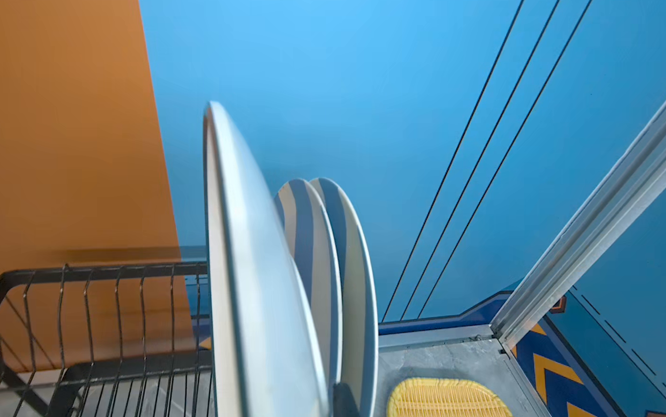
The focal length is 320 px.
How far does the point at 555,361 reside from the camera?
0.583 meters

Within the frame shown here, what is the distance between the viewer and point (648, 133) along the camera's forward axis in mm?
436

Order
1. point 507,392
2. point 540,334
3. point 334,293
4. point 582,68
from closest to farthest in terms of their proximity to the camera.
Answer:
point 334,293 → point 582,68 → point 507,392 → point 540,334

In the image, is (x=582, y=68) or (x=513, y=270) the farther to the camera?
(x=513, y=270)

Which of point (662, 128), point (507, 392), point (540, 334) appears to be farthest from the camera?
point (540, 334)

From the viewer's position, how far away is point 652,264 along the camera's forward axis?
455 millimetres

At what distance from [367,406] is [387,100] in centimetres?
26.5

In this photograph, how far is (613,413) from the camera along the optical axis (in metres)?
0.494

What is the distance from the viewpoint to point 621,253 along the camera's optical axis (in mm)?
490

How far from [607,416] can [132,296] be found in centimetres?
71.4

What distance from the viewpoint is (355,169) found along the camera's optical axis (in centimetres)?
37.2

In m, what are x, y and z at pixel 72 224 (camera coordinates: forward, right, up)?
(0.326, -0.278, -0.016)

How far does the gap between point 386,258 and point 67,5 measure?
0.427 m

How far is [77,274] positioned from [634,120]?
0.656m

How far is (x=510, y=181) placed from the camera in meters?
0.444

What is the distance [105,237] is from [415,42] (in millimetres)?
375

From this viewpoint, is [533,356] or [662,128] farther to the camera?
[533,356]

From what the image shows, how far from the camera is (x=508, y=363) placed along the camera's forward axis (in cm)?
60.0

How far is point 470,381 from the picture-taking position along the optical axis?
52.2cm

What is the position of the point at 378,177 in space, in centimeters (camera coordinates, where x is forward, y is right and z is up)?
(38.6, 5.2, 3.4)

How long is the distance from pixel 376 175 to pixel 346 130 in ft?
0.235

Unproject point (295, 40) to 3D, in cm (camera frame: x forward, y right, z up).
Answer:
(27.8, -3.3, 13.3)
